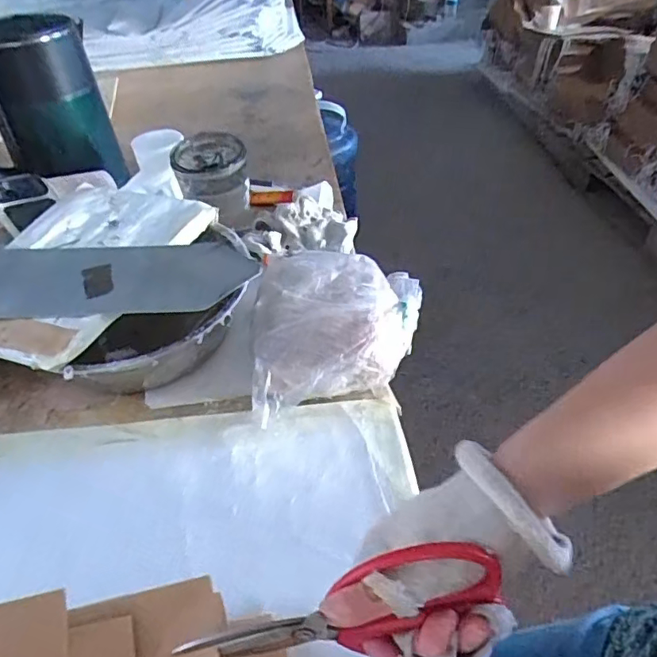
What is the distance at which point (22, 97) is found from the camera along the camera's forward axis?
673mm

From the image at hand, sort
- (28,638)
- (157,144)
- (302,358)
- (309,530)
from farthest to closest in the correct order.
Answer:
(157,144) > (302,358) > (309,530) > (28,638)

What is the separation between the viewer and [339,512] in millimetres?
399

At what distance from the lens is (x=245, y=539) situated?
0.39m

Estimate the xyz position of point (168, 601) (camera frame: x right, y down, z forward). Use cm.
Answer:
(-9.5, 16.1, 32.1)

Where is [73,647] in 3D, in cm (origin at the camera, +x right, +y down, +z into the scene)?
(-13.8, 17.2, 29.4)

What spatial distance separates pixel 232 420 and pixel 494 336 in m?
1.18

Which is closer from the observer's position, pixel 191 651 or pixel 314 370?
pixel 191 651

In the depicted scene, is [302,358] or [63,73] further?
[63,73]

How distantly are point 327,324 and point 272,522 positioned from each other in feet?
0.54

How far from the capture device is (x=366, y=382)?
1.540 feet

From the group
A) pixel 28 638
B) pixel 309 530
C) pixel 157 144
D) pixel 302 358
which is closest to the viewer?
pixel 28 638

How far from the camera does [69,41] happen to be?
0.66 m

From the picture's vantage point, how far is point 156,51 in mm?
1216

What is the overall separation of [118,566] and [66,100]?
584 millimetres

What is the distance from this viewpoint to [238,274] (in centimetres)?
47.1

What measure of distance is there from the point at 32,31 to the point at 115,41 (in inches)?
27.43

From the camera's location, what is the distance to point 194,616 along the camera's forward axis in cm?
31.7

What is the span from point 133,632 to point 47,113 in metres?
0.64

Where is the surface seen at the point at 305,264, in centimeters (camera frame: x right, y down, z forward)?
(-2.2, -6.0, 51.2)

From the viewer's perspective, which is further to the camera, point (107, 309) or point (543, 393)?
point (543, 393)

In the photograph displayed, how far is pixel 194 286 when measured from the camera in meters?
0.47

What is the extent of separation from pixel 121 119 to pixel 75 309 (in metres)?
0.77
